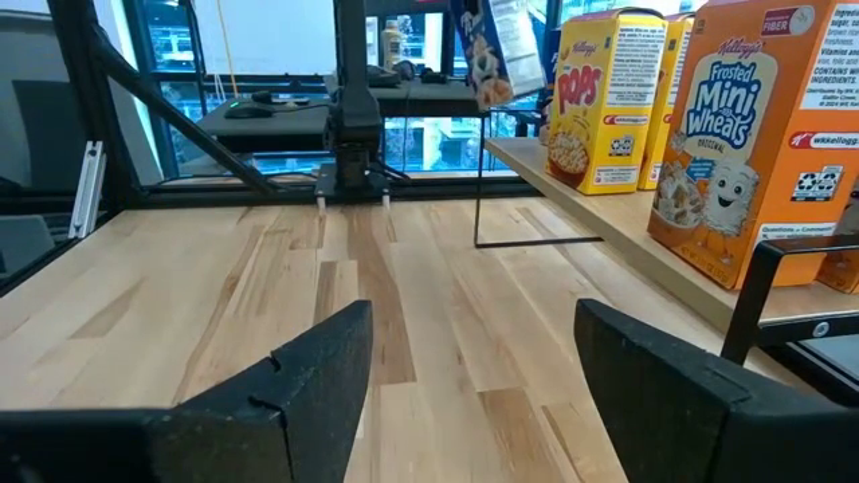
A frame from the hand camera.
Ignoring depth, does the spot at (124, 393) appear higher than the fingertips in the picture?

No.

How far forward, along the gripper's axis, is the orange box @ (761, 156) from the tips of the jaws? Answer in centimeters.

Roughly 8.4 cm.

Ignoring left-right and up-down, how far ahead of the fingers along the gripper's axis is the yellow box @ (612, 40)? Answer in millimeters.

About 214 mm.

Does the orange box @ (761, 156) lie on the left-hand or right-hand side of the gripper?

For the orange box @ (761, 156), it's right.

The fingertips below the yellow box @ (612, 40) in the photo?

Yes.

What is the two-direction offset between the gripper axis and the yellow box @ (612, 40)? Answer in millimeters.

The alignment correction needed for the yellow box @ (612, 40) in gripper coordinates is 103 mm to the right and 79 mm up.

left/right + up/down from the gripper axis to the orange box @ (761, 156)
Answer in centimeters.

Move the gripper 12.4 cm to the right and 2.6 cm up.

